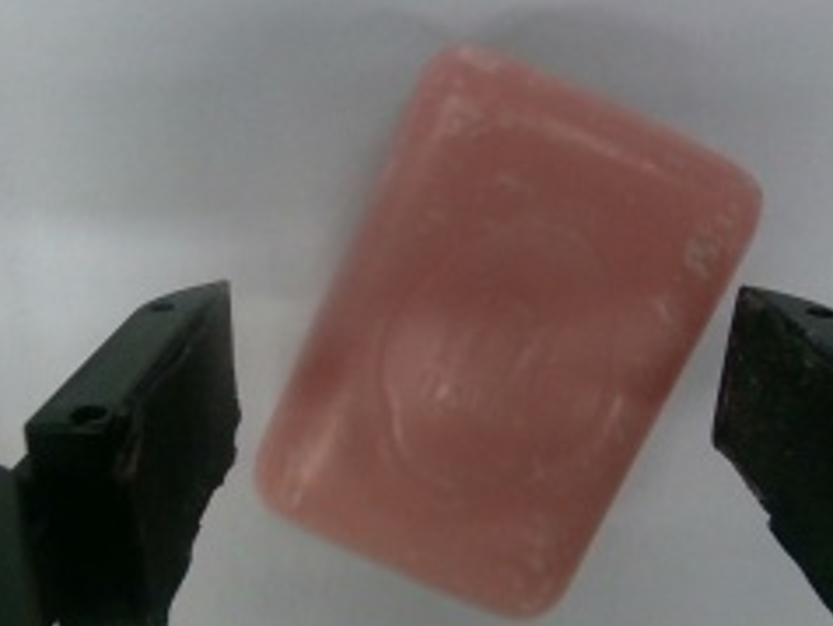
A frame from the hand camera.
Depth estimate for the pink soap bar near (554,236), please.
A: 106 millimetres B: 69 millimetres C: 162 millimetres D: 45 millimetres
A
What's the end-to-end length of the pink soap bar near (554,236)?
A: 47 millimetres B: 76 millimetres
B
With the gripper opened to 20 millimetres, will the pink soap bar near (554,236) fit between the fingers?
A: Yes B: No
B
